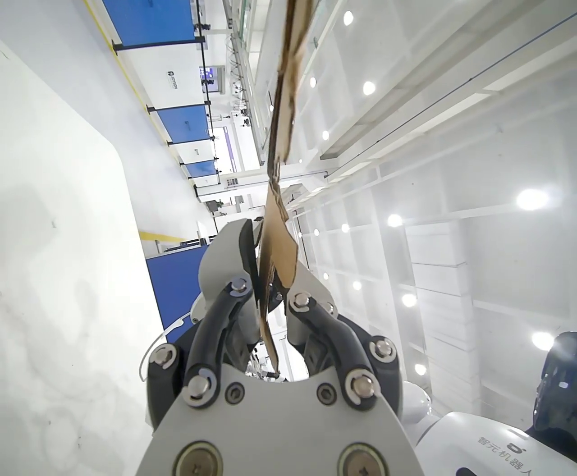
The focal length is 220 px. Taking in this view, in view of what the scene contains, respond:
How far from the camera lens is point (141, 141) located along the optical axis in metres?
2.96

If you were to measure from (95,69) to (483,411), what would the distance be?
7022 millimetres

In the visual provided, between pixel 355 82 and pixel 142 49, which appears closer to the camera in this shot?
pixel 142 49

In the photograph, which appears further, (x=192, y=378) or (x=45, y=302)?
(x=45, y=302)

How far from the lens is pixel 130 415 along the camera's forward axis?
1.089 feet

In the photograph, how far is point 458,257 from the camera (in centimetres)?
326.3

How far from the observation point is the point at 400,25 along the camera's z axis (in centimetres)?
275.0

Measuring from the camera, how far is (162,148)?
13.481 ft

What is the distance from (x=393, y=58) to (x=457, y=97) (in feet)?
4.01

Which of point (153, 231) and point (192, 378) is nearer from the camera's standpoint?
point (192, 378)

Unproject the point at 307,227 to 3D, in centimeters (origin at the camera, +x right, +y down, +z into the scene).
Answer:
(90.9, -57.3, 750.6)

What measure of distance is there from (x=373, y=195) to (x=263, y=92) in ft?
15.76

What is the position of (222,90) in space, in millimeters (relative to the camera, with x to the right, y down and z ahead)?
(-1675, -4340, 5941)

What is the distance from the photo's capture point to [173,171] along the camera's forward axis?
15.454 feet

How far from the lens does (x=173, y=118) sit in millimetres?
4013

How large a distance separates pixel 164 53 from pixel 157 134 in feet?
5.06

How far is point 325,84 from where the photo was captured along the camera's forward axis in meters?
4.64
